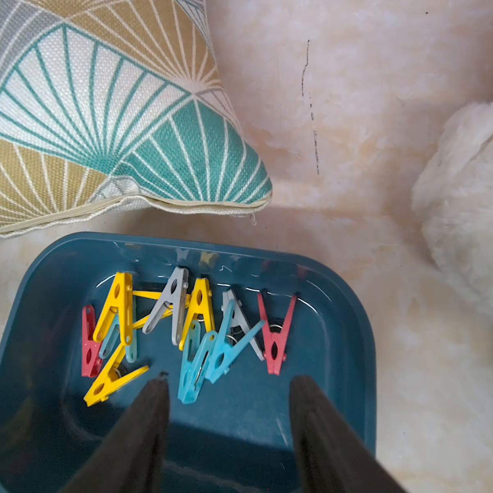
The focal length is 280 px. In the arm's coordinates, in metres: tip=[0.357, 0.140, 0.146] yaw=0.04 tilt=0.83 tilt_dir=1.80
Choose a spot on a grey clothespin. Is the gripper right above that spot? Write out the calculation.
Grey clothespin: at (238, 321)
Going straight down, the gripper lands at: (261, 371)
Offset right in the picture ~ -0.017 m
Offset up in the picture ~ 0.035 m
Picture right, in the arm's axes = (cos(yaw), sin(yaw)) = (cos(0.04), sin(0.04)) = (0.999, 0.040)
Picture up, in the arm's axes = (-sin(yaw), cos(yaw)) = (-0.040, 0.999)
Move = offset right * picture right + offset up * picture up = -0.017 * (0.999, 0.040) + 0.035 * (-0.040, 0.999) = (-0.018, 0.034) m
New position = tip + move = (0.357, 0.140) + (-0.018, 0.034) = (0.339, 0.174) m
Distance to move = sqrt((-0.018)**2 + 0.034**2) = 0.038 m
Lined up (within 0.02 m)? 0.038 >= 0.02, so no
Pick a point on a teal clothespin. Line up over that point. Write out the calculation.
Teal clothespin: at (224, 350)
Going straight down, the gripper lands at: (261, 371)
Offset right in the picture ~ -0.024 m
Offset up in the picture ~ 0.014 m
Picture right, in the arm's axes = (cos(yaw), sin(yaw)) = (cos(0.04), sin(0.04)) = (0.999, 0.040)
Picture up, in the arm's axes = (-sin(yaw), cos(yaw)) = (-0.040, 0.999)
Move = offset right * picture right + offset up * picture up = -0.024 * (0.999, 0.040) + 0.014 * (-0.040, 0.999) = (-0.025, 0.013) m
New position = tip + move = (0.357, 0.140) + (-0.025, 0.013) = (0.332, 0.153) m
Distance to move = sqrt((-0.025)**2 + 0.013**2) = 0.028 m
Lined up before the move (within 0.02 m)? 0.028 >= 0.02, so no
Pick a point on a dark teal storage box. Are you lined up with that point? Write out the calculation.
Dark teal storage box: at (40, 430)
Going straight down, the gripper lands at: (261, 371)
Offset right in the picture ~ -0.170 m
Offset up in the picture ~ -0.041 m
Picture right, in the arm's axes = (cos(yaw), sin(yaw)) = (cos(0.04), sin(0.04)) = (0.999, 0.040)
Picture up, in the arm's axes = (-sin(yaw), cos(yaw)) = (-0.040, 0.999)
Move = offset right * picture right + offset up * picture up = -0.170 * (0.999, 0.040) + (-0.041) * (-0.040, 0.999) = (-0.168, -0.048) m
New position = tip + move = (0.357, 0.140) + (-0.168, -0.048) = (0.189, 0.092) m
Distance to move = sqrt((-0.168)**2 + (-0.048)**2) = 0.175 m
Lined up (within 0.02 m)? 0.175 >= 0.02, so no
